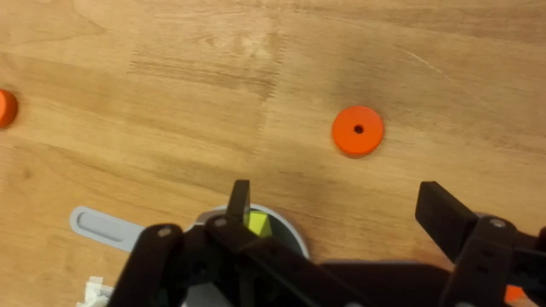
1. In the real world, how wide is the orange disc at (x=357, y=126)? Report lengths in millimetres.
Width-wise, the orange disc at (x=357, y=126) comes in at 37 millimetres.
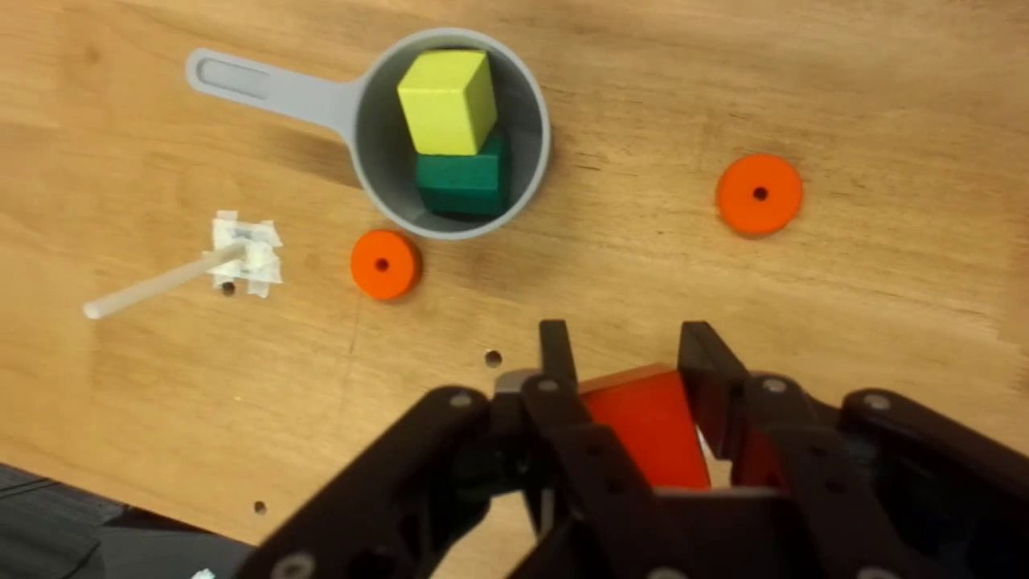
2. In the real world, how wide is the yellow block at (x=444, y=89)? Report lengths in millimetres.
Width-wise, the yellow block at (x=444, y=89) comes in at 41 millimetres.
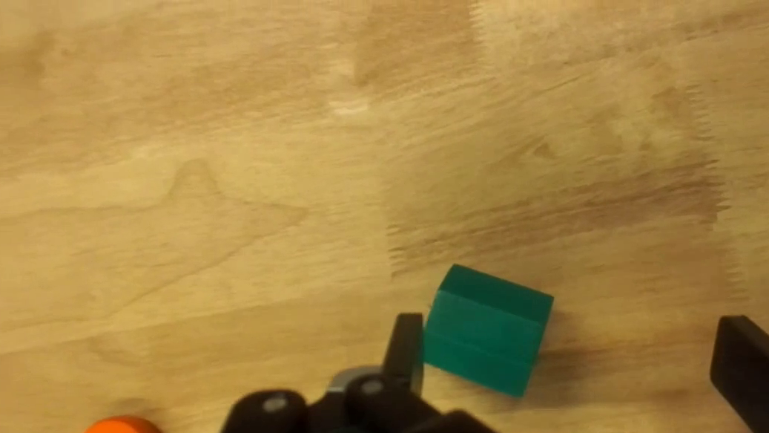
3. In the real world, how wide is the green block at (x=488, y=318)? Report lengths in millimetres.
Width-wise, the green block at (x=488, y=318) comes in at 37 millimetres.
